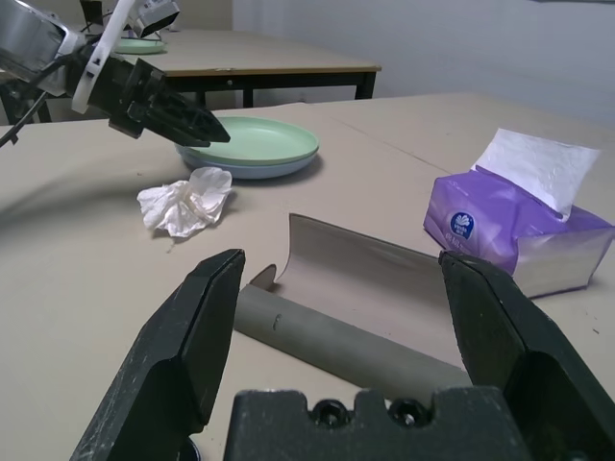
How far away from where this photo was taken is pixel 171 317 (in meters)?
0.09

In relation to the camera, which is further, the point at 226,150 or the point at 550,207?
the point at 226,150

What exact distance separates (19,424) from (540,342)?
23.3 centimetres

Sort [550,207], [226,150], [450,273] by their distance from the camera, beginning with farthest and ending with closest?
[226,150] > [550,207] > [450,273]

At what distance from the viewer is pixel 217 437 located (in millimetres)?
192

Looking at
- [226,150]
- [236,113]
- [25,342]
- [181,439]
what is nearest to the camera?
[181,439]

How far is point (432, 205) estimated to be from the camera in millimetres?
372

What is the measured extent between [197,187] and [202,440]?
0.793ft

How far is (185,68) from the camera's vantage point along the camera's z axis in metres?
1.09

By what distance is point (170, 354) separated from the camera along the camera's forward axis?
77 mm

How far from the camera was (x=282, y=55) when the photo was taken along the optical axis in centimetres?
143.4

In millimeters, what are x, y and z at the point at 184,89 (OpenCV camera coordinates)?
(-356, -412, 1115)

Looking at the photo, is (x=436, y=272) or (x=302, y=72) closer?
(x=436, y=272)

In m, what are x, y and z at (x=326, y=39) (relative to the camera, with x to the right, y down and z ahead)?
(0.112, -0.967, 1.927)

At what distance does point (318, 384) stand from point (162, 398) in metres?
0.16

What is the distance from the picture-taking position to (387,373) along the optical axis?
214 mm

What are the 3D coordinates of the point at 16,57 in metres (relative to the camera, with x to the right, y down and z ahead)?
(-0.236, -0.141, 0.307)

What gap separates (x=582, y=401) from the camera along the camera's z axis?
0.221ft

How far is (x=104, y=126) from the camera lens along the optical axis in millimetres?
576

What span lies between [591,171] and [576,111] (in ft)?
2.41

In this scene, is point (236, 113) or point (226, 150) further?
point (236, 113)

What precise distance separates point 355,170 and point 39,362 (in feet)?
1.34

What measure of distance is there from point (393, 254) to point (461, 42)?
4.657ft
